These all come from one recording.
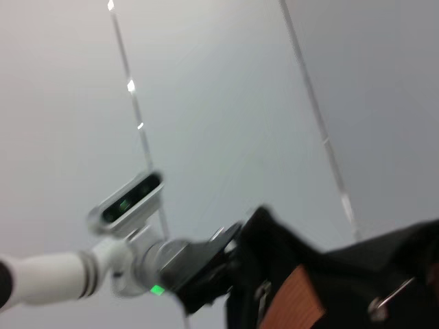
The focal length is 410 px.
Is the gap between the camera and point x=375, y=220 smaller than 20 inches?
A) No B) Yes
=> A
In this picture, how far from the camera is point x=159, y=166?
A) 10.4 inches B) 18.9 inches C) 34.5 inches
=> C
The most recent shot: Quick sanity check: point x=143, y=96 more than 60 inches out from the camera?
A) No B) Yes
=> A
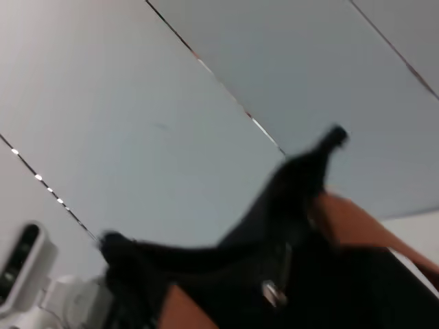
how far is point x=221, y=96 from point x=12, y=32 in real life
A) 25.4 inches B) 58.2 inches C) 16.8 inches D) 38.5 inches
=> C
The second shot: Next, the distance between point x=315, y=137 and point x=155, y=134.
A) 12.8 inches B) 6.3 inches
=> A
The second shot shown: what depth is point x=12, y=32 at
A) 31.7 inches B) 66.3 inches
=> A
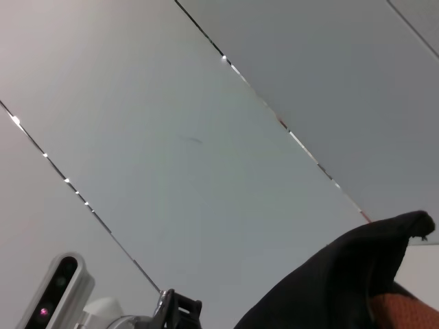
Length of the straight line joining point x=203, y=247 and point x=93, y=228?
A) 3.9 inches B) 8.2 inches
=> B
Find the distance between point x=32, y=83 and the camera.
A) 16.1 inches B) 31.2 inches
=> B
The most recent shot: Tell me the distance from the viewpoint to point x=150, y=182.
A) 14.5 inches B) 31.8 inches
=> B
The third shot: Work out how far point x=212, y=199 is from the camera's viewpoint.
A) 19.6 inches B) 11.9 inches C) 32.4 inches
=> C
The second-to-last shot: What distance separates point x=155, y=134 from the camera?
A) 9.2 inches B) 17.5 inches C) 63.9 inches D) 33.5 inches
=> D
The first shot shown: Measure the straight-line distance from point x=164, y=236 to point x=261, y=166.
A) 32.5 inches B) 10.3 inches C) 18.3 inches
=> B
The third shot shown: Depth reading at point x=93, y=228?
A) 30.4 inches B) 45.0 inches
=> A
